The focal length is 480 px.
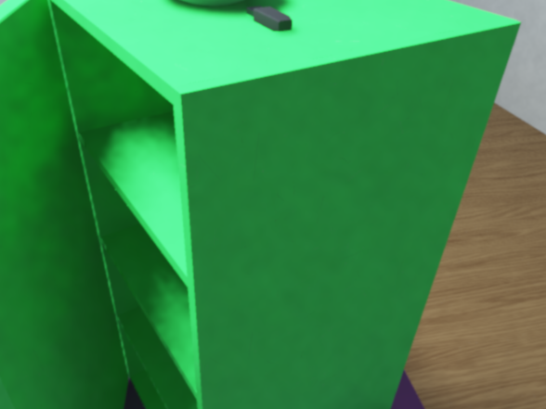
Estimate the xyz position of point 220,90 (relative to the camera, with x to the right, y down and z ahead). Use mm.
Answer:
(-28, -60, 254)

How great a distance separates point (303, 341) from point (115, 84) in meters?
0.311

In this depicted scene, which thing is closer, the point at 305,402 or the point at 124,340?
the point at 305,402

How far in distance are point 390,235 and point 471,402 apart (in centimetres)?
135.2

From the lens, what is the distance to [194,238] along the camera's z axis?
0.983 ft

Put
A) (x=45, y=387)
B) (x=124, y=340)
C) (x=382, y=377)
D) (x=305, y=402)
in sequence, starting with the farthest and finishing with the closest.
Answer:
(x=124, y=340)
(x=382, y=377)
(x=305, y=402)
(x=45, y=387)

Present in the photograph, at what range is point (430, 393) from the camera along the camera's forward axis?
1.553 metres

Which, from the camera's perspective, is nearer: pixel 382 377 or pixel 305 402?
pixel 305 402

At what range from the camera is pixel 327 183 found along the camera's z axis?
1.142ft

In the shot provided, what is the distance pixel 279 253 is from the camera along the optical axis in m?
0.359

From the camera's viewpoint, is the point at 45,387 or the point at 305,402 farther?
the point at 305,402

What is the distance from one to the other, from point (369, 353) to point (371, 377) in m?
0.065

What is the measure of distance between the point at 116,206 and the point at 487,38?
0.414m

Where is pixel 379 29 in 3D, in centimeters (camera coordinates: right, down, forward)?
(7.8, -12.9, 35.2)

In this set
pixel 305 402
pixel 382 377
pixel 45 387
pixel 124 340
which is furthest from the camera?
pixel 124 340

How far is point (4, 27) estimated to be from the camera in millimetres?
330

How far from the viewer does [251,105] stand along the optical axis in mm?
271

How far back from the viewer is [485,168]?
8.929 ft

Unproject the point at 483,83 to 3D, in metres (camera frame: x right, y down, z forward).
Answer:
(0.175, -0.101, 0.401)

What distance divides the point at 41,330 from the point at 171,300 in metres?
0.132

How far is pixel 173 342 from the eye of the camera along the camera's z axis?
451 mm

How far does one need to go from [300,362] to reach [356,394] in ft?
0.575

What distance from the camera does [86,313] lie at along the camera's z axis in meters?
0.517
